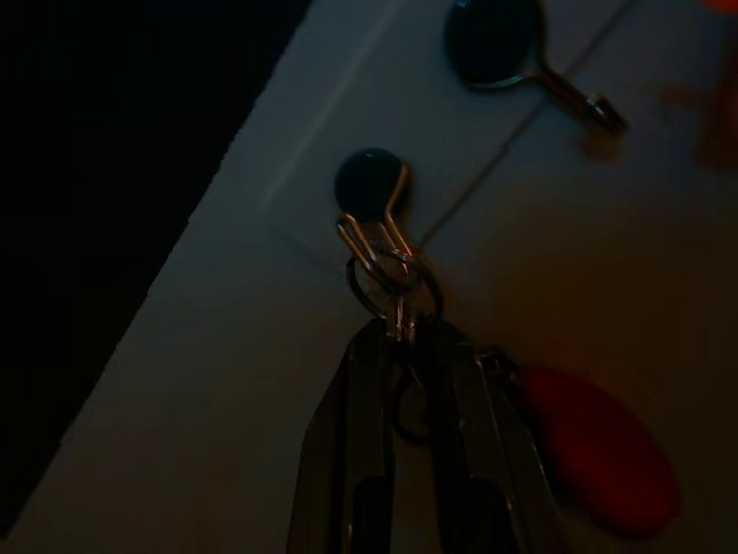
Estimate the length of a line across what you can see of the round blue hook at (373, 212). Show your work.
True span: about 3.2 cm
Edge pixels: (370, 149), (377, 282)
Span in pixels = sqrt((377 - 370)^2 + (282 - 149)^2) = 133 px
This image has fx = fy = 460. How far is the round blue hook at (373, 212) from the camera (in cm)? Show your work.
Distance from the camera = focal length * true span / span in pixels = 460 * 3.2 / 133 = 11.1 cm
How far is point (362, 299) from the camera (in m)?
0.111
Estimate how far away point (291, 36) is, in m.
0.109
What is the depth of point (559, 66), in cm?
9.5
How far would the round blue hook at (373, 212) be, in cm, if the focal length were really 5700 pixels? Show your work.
Distance from the camera = focal length * true span / span in pixels = 5700 * 3.2 / 133 = 137.1 cm
